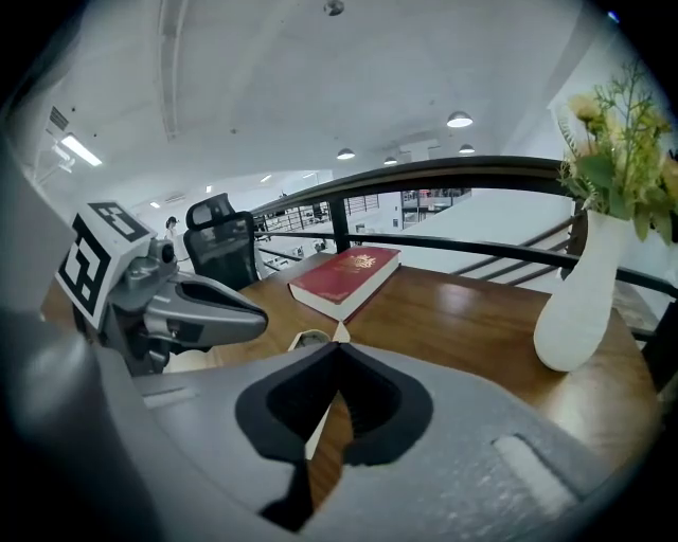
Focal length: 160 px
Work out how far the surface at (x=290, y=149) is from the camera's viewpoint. roughly 3.48 m
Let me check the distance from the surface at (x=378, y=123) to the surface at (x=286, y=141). roughly 2.49 m
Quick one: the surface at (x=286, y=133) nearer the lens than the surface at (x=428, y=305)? no
